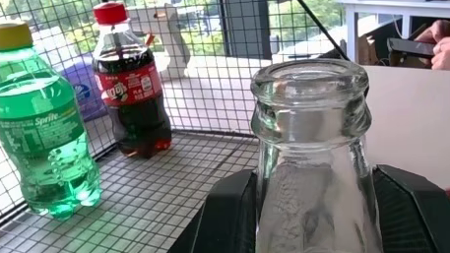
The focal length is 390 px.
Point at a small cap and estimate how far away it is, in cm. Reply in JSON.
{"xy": [8, 34], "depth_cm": 27.6}
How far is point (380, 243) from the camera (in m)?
0.098
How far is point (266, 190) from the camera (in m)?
0.101
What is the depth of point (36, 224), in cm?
32.6
